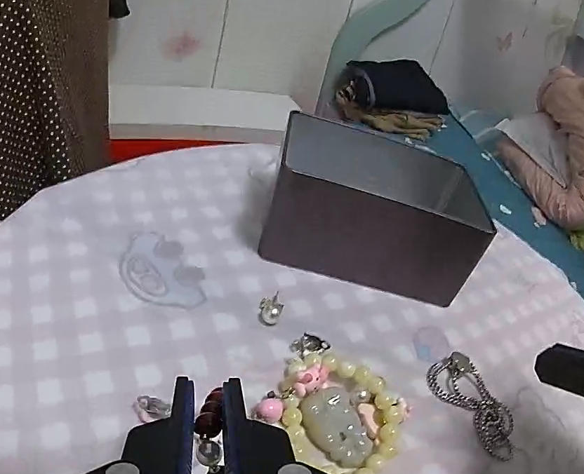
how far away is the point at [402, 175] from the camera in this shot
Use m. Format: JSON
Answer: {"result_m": 0.34}
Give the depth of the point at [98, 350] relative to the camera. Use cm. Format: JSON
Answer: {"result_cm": 19}
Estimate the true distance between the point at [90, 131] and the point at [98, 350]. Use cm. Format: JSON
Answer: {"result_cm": 73}
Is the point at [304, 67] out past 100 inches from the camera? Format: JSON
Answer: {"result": false}
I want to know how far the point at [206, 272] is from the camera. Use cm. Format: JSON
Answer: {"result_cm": 26}
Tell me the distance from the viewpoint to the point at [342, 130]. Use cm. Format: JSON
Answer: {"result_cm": 32}
